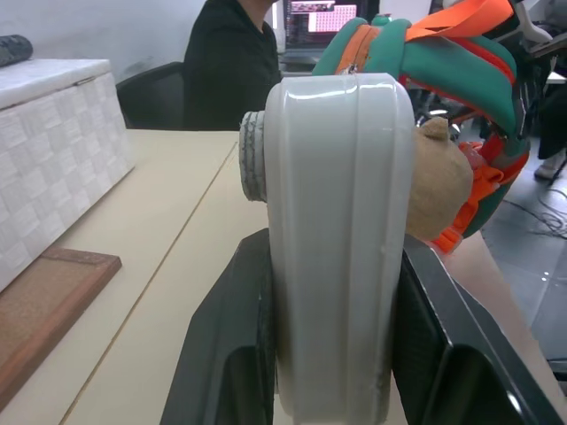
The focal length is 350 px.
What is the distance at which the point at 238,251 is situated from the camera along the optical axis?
73 mm

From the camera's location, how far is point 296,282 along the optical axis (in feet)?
0.218

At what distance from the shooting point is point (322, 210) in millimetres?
63

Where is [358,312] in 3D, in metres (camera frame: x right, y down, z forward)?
(0.015, 0.019, 0.067)

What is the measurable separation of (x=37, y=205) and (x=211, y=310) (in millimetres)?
426

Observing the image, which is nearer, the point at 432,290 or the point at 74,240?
the point at 432,290

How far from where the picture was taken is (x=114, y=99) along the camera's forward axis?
1.757 feet

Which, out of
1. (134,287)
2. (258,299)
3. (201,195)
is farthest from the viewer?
(201,195)

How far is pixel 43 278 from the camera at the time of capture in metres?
0.383

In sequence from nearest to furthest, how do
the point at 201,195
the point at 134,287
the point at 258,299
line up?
the point at 258,299 < the point at 134,287 < the point at 201,195

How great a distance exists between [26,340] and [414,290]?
0.364 meters

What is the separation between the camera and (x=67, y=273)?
38.9cm

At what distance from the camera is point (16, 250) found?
1.211 feet

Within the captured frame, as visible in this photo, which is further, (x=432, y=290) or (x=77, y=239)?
(x=77, y=239)

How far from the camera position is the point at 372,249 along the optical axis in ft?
0.209

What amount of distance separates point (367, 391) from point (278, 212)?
0.043 meters

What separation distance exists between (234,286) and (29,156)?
42.0 centimetres

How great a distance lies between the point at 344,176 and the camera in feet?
0.204

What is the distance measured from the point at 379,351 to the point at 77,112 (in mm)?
503

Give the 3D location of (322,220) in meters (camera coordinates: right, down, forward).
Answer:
(0.007, 0.001, 0.064)

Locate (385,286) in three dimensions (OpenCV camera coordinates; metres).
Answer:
(0.019, 0.013, 0.065)

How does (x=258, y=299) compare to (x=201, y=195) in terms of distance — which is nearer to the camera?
(x=258, y=299)
